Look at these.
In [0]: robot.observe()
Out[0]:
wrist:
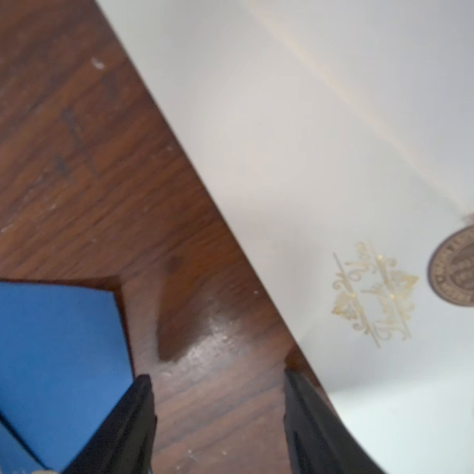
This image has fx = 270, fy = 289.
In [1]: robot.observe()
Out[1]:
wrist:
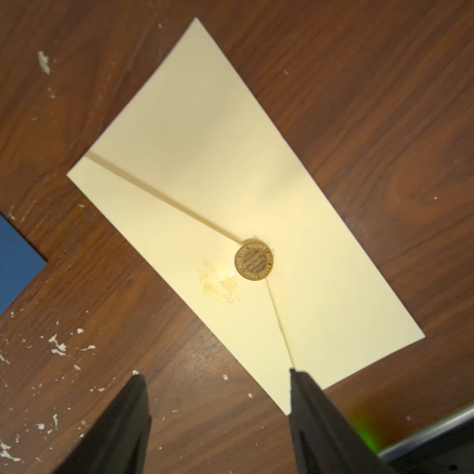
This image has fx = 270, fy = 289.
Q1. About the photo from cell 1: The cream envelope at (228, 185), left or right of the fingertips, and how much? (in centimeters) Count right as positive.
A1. 1.4

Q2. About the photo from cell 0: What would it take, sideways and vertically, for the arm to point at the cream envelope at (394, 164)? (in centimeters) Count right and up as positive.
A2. 5.3, 7.1

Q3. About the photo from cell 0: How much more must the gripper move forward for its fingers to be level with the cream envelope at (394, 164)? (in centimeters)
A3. 1.3

